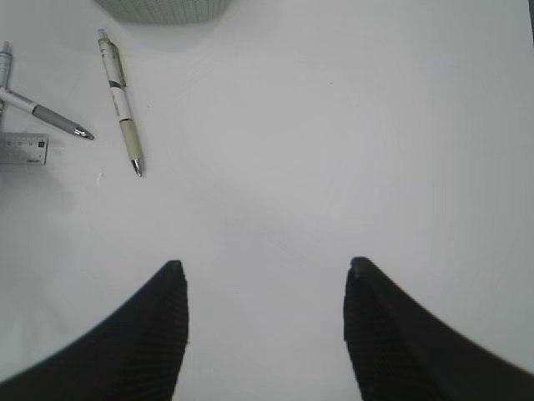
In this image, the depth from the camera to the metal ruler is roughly 38.7 centimetres.
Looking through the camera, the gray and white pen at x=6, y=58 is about 39.4 centimetres away.
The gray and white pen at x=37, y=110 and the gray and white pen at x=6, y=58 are 6.6 centimetres apart.
